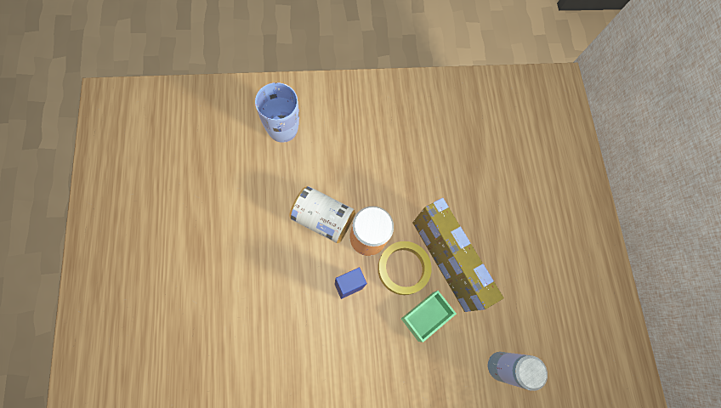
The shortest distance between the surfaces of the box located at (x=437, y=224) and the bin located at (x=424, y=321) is 27 mm.
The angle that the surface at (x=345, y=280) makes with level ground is 0°.
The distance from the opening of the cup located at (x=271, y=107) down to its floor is 112 mm.
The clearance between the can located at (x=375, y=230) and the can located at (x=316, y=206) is 7 mm.
